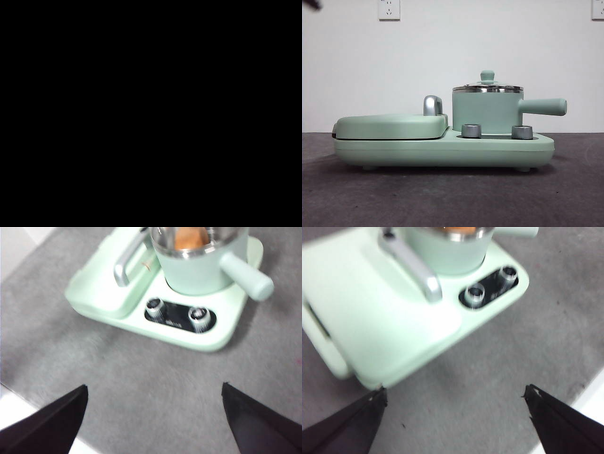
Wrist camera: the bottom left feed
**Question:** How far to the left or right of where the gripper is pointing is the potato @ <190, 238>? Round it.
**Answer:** That's 6 cm to the right.

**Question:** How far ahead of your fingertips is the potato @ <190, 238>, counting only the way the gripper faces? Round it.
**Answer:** Approximately 27 cm.

